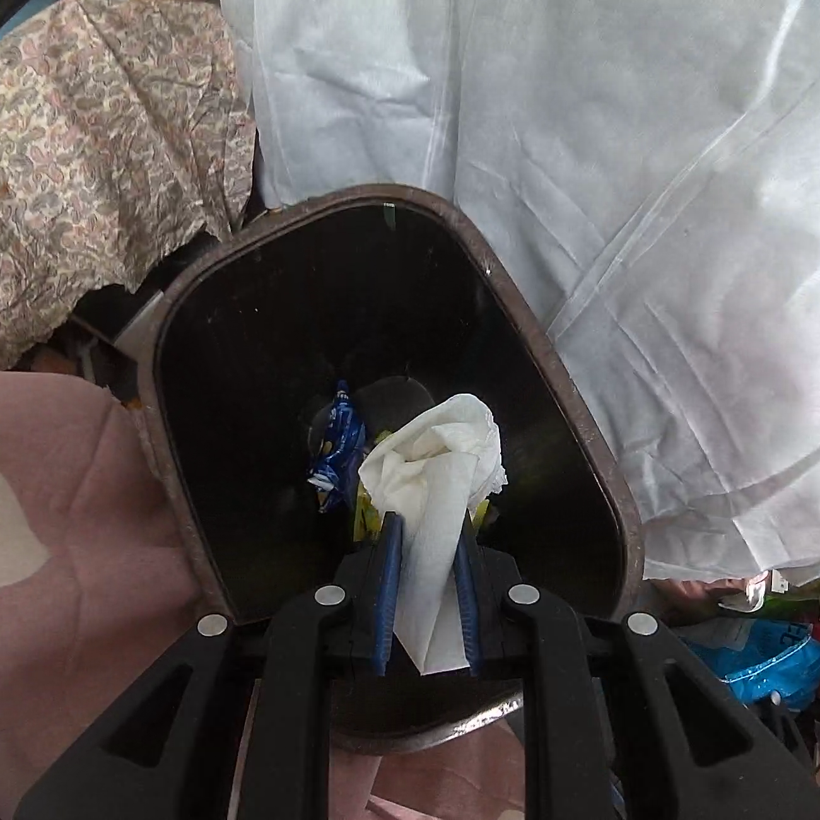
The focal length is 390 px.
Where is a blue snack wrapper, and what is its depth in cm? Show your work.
Location: (340, 453)
Opposite edges: (326, 511), (349, 394)
Span in the image = sqrt((349 - 326)**2 + (511 - 394)**2) = 119 px
True span ~ 13.2 cm
Distance from the camera = focal length * true span / span in the image = 390 * 13.2 / 119 = 43.3 cm
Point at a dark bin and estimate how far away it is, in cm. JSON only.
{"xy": [371, 286], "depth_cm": 27.5}
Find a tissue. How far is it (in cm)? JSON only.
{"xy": [438, 468], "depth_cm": 11.3}
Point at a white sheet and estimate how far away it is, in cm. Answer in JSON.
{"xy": [697, 186], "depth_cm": 10.2}
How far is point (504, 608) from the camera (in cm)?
7.5
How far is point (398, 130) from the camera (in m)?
0.215
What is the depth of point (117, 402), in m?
0.193
